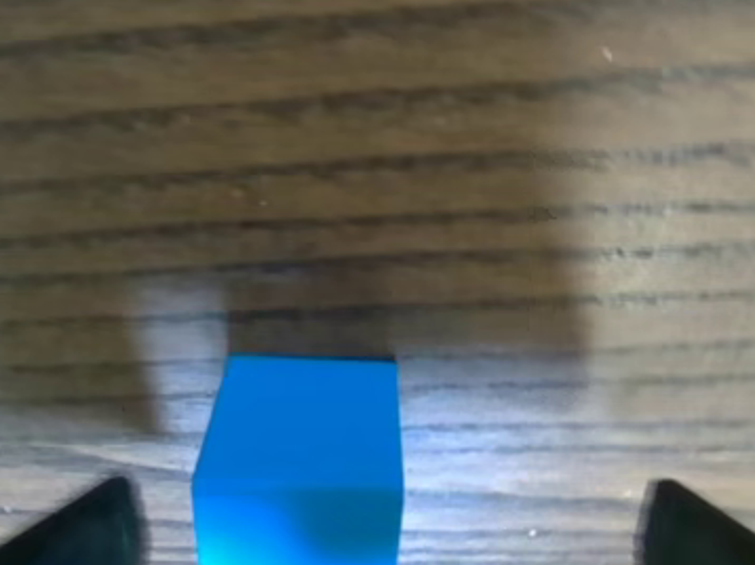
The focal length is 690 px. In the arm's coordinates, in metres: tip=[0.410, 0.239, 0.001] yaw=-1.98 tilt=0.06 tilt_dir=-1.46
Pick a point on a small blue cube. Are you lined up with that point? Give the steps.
Small blue cube: at (296, 483)
Spot straight below the gripper: (391, 503)
Gap right in the image: about -0.012 m
Gap up in the image: about 0.012 m
Image right, in the arm's axes = (cos(yaw), sin(yaw)) = (cos(-1.98), sin(-1.98)) = (-0.398, -0.917)
Image up, in the arm's axes = (-sin(yaw), cos(yaw)) = (0.917, -0.398)
Move = gap right * image right + gap up * image up = -0.012 * (-0.398, -0.917) + 0.012 * (0.917, -0.398) = (0.016, 0.006) m
New position = tip + move = (0.410, 0.239) + (0.016, 0.006) = (0.426, 0.245) m
Distance to move = sqrt(0.016^2 + 0.006^2) = 0.017 m
Lined up (within 0.02 m)? 0.017 < 0.02, so yes
